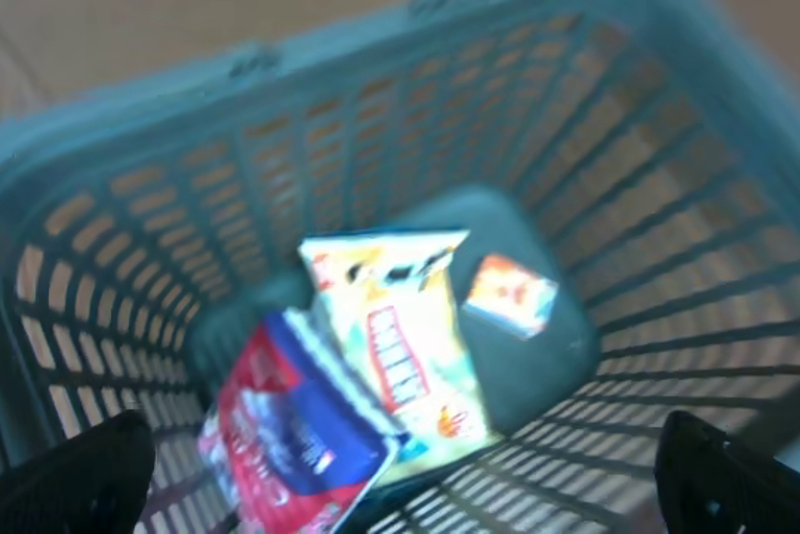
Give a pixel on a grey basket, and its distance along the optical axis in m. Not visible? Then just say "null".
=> column 55, row 223, 0.234 meters
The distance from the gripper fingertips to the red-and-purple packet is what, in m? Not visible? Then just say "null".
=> 0.240 meters
